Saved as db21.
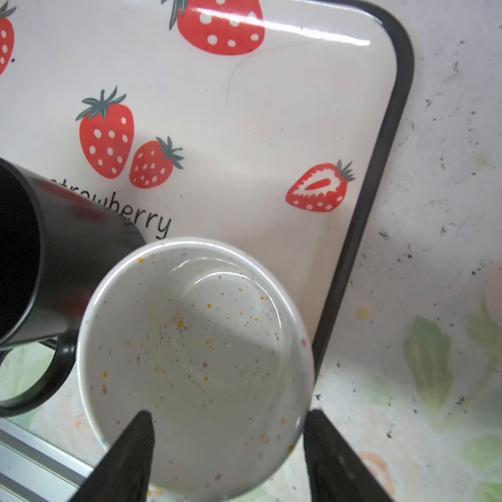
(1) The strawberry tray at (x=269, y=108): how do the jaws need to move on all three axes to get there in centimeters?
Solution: right 3.2, up 9.1, forward 15.8
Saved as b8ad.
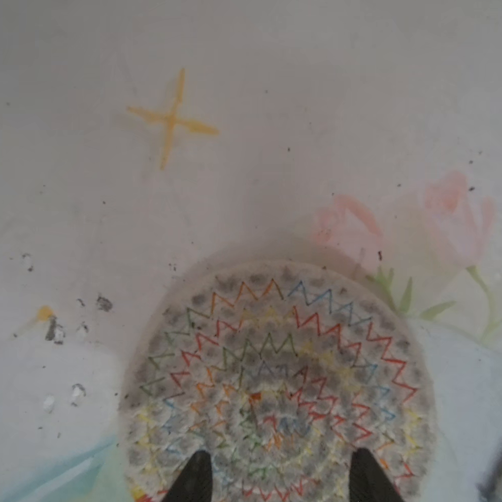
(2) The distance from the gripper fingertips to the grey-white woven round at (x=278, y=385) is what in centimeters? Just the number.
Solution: 2.7
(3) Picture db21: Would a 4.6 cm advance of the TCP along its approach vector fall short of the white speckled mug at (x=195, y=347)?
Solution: yes
